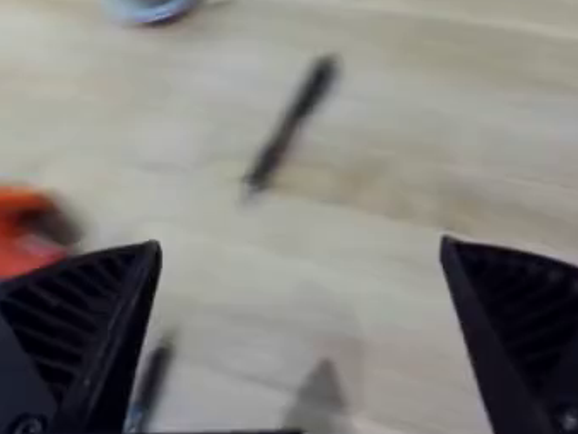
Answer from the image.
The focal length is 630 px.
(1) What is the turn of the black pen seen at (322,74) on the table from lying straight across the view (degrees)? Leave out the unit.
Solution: 60
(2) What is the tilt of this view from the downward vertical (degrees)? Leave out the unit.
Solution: 24
